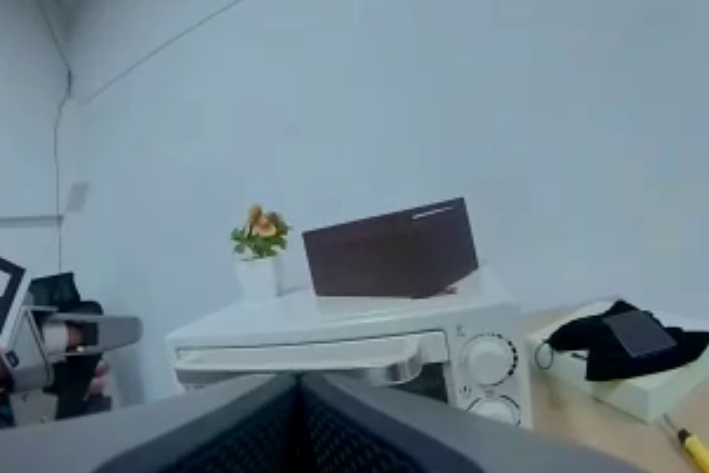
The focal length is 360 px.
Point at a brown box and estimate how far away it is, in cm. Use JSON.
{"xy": [415, 252], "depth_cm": 37.1}
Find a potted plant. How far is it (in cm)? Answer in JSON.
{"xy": [260, 238], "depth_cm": 56.9}
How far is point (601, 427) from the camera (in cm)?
37.6
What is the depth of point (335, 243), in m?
0.472
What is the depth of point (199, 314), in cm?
146.5
